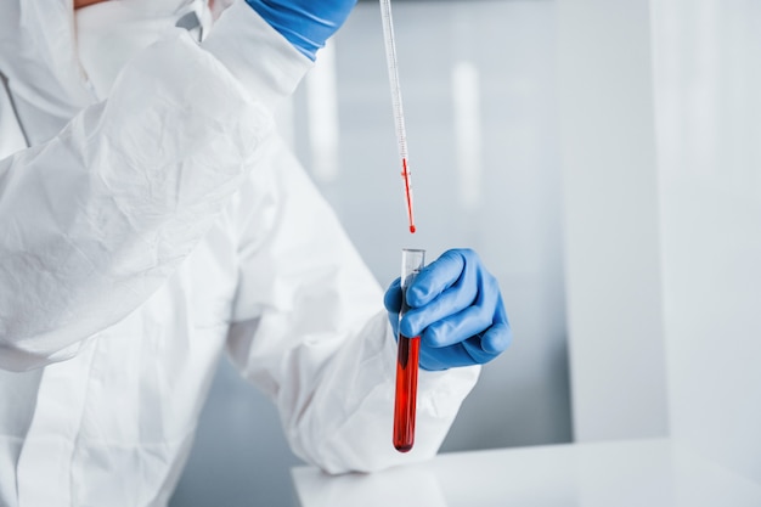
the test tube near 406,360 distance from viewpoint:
0.870 m.
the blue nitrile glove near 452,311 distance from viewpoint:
0.917 m.
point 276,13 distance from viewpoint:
0.813 m.
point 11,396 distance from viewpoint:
0.999 m.
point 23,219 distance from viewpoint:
0.804 m.
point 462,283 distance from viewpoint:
0.926 m.
